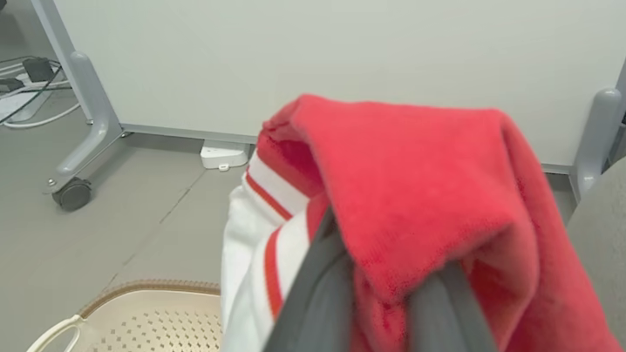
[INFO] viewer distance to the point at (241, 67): 76.1 cm
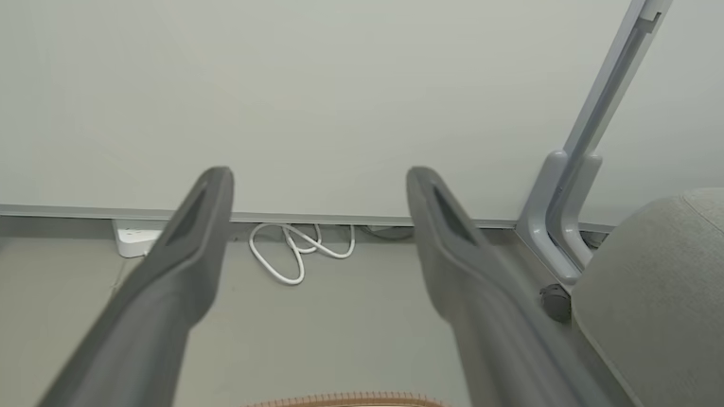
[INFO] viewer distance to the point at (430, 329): 75.8 cm
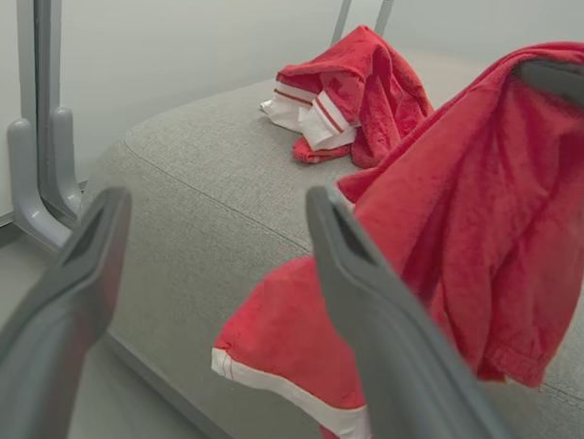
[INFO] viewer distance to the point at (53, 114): 68.2 cm
